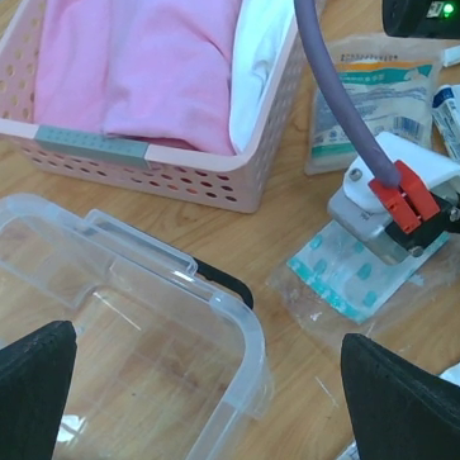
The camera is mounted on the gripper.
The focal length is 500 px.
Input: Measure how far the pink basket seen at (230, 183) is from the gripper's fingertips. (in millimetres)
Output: My estimate: 187 mm.
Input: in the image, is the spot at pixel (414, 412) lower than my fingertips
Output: Yes.
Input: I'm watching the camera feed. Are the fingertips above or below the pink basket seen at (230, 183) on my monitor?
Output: In the photo, the fingertips are below the pink basket seen at (230, 183).
